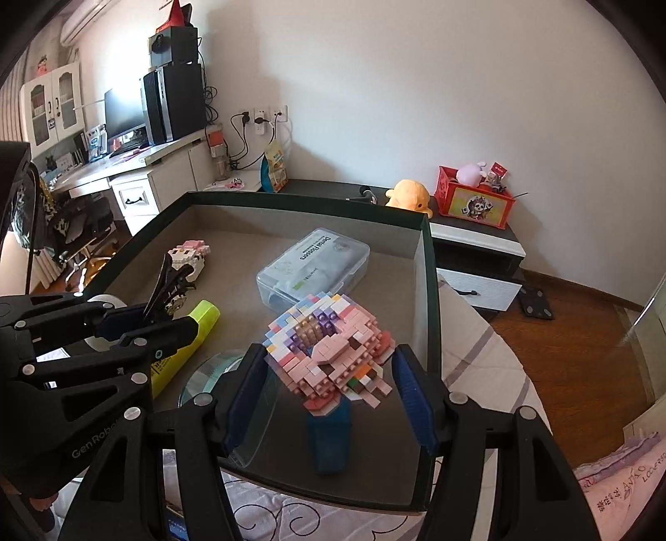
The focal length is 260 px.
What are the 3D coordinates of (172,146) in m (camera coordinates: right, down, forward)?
(-0.640, -0.569, 0.794)

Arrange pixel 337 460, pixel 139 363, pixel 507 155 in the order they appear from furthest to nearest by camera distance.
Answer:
pixel 507 155, pixel 337 460, pixel 139 363

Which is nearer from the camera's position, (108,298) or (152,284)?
(108,298)

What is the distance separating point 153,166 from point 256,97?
0.58m

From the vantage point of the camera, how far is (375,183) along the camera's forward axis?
3.824 feet

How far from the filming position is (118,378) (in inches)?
2.70

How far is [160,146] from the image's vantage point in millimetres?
797

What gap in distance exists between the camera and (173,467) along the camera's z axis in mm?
114

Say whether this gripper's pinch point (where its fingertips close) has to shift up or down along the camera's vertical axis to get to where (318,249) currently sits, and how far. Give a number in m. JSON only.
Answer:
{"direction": "up", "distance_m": 0.067}

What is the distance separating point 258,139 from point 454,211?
97.4 centimetres

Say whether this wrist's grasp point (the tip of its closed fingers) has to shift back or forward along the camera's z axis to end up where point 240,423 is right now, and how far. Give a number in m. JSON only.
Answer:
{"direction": "back", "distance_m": 0.058}

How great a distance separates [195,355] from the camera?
0.17 m

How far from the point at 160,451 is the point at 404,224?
0.25m

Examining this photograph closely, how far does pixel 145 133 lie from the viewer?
101.2cm

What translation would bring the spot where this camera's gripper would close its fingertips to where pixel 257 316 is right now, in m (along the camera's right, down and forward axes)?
(-0.060, -0.011, 0.076)

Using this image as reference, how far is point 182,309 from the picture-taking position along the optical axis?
20.6 cm

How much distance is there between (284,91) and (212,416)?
1273 mm

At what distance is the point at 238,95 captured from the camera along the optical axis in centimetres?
94.5

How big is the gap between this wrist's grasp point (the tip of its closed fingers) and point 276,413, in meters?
0.06

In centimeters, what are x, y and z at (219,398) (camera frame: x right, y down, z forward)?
(-3.5, 3.7, 7.3)

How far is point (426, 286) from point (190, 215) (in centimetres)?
27.6

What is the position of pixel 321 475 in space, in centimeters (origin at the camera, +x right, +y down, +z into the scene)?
(-0.4, 11.1, 12.0)

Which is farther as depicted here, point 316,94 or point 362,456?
point 316,94

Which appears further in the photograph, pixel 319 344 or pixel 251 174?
pixel 251 174

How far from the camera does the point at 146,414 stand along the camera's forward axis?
0.200 feet

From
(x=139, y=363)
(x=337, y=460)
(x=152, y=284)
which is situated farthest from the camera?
(x=152, y=284)

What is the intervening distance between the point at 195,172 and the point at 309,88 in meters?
0.64
